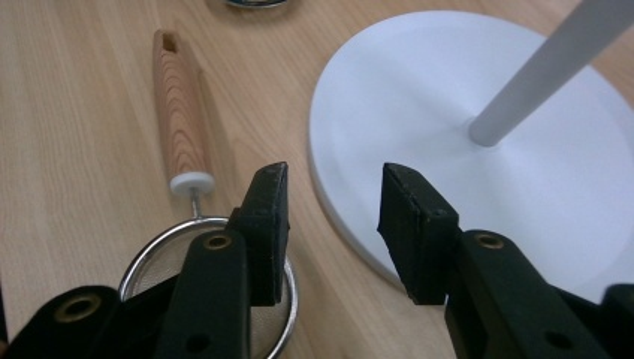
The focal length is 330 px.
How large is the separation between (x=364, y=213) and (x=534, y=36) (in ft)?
0.606

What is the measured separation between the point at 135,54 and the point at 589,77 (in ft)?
0.982

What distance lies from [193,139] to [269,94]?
0.064 m

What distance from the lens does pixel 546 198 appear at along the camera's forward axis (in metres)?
0.174

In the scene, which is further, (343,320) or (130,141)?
(130,141)

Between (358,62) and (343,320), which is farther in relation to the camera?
(358,62)

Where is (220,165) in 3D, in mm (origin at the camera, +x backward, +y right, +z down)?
(-183, -53, -8)

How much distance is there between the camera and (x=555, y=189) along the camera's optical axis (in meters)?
0.177

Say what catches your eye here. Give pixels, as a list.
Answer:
- small mesh strainer (186, 247)

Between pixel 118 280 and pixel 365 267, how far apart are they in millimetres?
120

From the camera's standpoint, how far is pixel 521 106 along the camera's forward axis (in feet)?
0.514

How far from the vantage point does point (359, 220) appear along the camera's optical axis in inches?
6.40

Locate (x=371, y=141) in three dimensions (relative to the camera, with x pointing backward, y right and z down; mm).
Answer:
(-184, 32, -22)

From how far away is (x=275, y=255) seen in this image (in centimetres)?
7.8

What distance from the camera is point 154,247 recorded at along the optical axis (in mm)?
155

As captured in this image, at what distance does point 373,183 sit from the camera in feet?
0.567

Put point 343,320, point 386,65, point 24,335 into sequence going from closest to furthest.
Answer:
point 24,335 < point 343,320 < point 386,65

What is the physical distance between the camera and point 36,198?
168 mm
